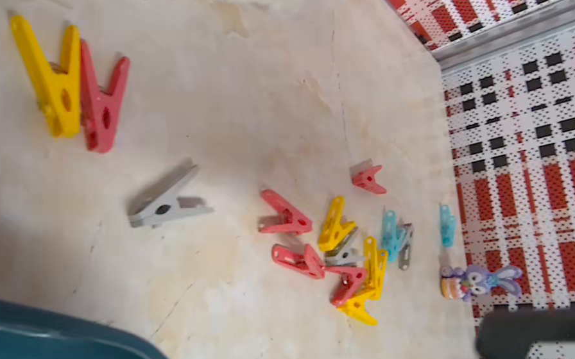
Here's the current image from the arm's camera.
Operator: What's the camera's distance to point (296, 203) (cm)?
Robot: Approximately 36 cm.
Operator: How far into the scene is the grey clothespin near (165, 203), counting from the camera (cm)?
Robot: Approximately 24 cm.
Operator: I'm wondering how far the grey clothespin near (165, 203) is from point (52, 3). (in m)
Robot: Approximately 0.11 m.
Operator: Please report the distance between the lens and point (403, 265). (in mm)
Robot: Approximately 498 mm.
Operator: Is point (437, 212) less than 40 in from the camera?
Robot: Yep.
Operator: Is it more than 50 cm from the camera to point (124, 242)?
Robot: Nope.
